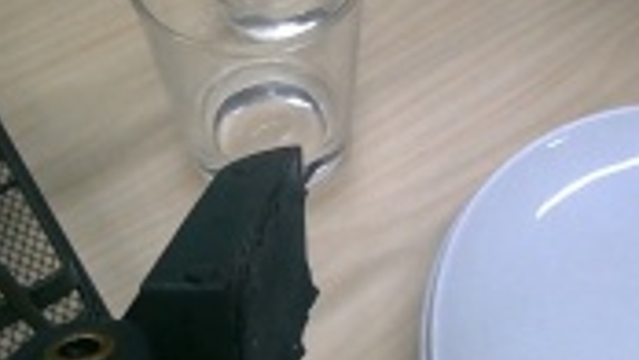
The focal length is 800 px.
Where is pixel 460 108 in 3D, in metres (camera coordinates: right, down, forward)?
(0.059, -0.030, 0.326)

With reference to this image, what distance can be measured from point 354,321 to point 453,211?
0.06 meters

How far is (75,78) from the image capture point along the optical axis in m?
0.34

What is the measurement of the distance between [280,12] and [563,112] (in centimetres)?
12.2

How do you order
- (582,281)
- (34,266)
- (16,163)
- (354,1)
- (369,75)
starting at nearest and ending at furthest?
(16,163)
(354,1)
(582,281)
(34,266)
(369,75)

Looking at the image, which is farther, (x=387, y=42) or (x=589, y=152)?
(x=387, y=42)

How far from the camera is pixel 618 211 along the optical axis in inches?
11.12

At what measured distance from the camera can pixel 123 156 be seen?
32.0 cm

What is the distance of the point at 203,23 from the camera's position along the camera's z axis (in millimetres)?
304

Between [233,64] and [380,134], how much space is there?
9.5 centimetres

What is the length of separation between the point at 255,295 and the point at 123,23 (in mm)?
306

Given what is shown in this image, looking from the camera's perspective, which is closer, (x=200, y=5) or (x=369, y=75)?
(x=200, y=5)

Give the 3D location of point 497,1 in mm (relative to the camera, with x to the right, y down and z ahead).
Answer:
(84, -83, 363)

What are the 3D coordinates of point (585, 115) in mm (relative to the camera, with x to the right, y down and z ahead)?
(111, -27, 322)

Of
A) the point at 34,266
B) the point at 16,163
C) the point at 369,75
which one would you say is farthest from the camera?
the point at 369,75

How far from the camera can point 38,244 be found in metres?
0.30

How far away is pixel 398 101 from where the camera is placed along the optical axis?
33.1 centimetres

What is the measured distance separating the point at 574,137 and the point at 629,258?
0.05 metres

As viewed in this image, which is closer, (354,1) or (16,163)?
(16,163)

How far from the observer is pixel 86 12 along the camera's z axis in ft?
1.21

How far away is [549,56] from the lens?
13.48 inches

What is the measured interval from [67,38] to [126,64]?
1.27 inches

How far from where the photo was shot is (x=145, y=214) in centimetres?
30.3
